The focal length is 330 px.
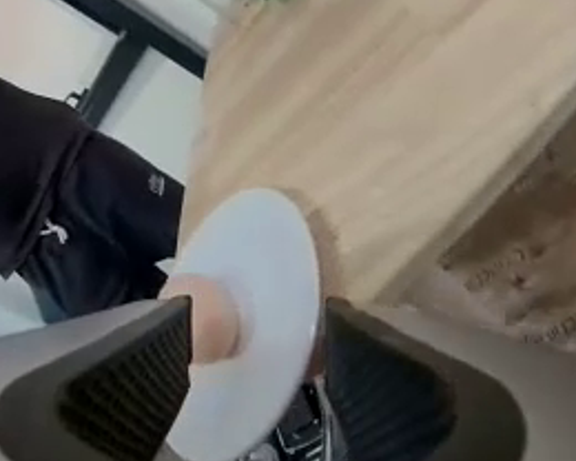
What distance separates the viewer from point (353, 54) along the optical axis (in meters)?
0.197

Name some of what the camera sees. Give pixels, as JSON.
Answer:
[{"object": "plate", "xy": [251, 306]}]

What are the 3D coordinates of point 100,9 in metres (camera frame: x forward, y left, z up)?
(0.775, 0.578, 0.649)

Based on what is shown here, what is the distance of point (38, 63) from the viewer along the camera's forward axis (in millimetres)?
913

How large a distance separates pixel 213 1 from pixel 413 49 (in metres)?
0.347

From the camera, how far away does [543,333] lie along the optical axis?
648 millimetres

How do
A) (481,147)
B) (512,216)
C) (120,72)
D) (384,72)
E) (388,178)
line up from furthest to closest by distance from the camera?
(120,72), (512,216), (384,72), (388,178), (481,147)

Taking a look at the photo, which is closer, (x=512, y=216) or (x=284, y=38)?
(x=284, y=38)

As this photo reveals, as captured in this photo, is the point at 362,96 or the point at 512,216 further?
the point at 512,216

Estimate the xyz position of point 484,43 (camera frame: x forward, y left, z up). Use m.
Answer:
(0.123, -0.090, 0.077)

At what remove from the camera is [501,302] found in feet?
2.300

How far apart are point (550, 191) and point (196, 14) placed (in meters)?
1.110

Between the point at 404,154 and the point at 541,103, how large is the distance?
6.0 cm

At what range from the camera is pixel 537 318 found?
644mm

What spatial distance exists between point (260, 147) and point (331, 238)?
11.7 centimetres

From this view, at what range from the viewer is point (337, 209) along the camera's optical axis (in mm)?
166

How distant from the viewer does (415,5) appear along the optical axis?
164mm

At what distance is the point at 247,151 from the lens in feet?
0.864
